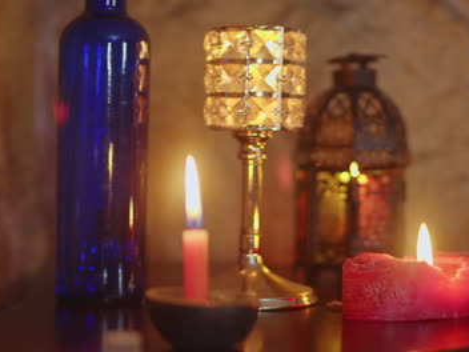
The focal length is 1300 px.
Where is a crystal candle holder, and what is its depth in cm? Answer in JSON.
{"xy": [255, 116], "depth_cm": 107.2}
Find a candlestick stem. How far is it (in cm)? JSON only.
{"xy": [251, 234], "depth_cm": 110.9}
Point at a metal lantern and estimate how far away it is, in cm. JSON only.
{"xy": [349, 170], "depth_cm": 122.0}
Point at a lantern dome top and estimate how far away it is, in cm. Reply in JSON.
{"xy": [353, 122], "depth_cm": 123.4}
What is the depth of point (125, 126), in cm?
108.1
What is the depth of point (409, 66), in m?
1.43
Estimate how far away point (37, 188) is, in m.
1.27
